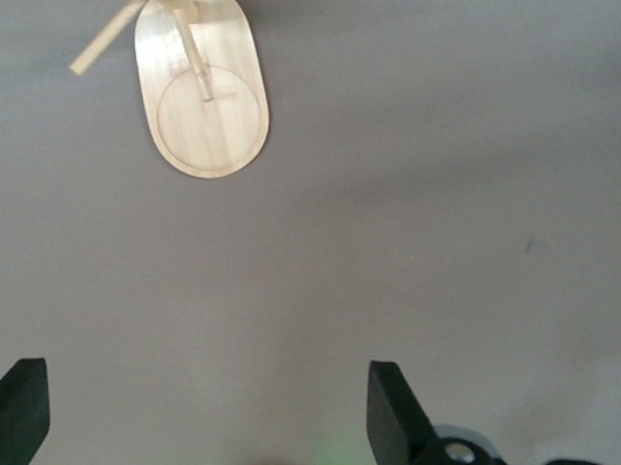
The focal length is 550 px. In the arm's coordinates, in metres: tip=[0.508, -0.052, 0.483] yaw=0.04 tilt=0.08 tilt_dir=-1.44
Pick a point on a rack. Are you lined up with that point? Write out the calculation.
Rack: at (197, 56)
Going straight down, the gripper lands at: (230, 173)
Error right in the image ≈ -0.026 m
Error up in the image ≈ 0.125 m
Image right, in the arm's axes = (cos(yaw), sin(yaw)) = (cos(0.04), sin(0.04)) = (0.999, 0.040)
Image up, in the arm's axes = (-sin(yaw), cos(yaw)) = (-0.040, 0.999)
Move = error right × image right + error up × image up = -0.026 × (0.999, 0.040) + 0.125 × (-0.040, 0.999) = (-0.031, 0.124) m
Goal = tip + move = (0.508, -0.052) + (-0.031, 0.124) = (0.477, 0.072) m
Length of the move = √((-0.031)² + 0.124²) = 0.128 m
Lined up (within 0.02 m)? 0.128 ≥ 0.02, so no
